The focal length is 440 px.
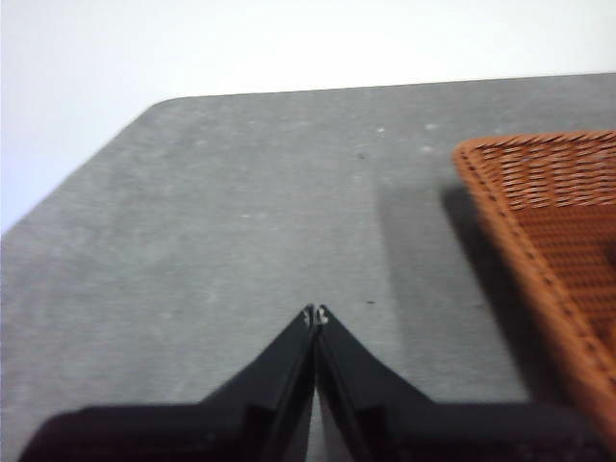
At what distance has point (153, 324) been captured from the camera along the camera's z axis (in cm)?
30.0

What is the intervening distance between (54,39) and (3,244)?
456mm

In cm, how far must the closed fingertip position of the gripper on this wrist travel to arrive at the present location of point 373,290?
18.8

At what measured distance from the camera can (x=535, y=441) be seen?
0.171 feet

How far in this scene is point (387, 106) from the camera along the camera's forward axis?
0.65 m

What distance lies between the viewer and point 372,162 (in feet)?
1.62

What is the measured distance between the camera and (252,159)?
1.698ft

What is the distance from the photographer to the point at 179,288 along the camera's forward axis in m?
0.33

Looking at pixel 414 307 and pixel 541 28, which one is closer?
pixel 414 307

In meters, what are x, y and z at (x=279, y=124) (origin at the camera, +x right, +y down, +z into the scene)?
(-0.050, -0.150, 0.612)

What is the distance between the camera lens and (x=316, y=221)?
39.5cm

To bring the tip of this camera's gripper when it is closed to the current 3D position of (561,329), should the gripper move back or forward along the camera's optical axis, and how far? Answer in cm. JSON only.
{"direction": "forward", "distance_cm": 6.3}

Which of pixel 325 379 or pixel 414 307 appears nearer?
pixel 325 379

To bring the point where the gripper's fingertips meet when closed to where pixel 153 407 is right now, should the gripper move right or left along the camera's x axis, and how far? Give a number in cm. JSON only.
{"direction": "left", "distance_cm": 2.1}

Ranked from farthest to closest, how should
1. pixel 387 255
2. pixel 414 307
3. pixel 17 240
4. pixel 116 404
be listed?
pixel 17 240
pixel 387 255
pixel 414 307
pixel 116 404

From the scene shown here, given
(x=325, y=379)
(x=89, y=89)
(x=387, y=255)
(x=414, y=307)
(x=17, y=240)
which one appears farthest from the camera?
(x=89, y=89)

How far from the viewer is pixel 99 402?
250 mm

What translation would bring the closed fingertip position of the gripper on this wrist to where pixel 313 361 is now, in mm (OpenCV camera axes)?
(0, 8, -17)

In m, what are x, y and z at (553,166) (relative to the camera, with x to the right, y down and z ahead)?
(0.199, -0.055, 0.367)

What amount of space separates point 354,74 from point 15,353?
2.014 ft

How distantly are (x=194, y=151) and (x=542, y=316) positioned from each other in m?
0.45

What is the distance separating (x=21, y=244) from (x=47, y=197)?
3.61 inches

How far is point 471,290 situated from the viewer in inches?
12.18

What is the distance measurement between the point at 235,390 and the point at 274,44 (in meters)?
0.70

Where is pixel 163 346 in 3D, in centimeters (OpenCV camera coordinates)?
(-9.8, 7.4, 28.4)

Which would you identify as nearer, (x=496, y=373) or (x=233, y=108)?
(x=496, y=373)

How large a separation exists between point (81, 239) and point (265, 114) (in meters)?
0.35
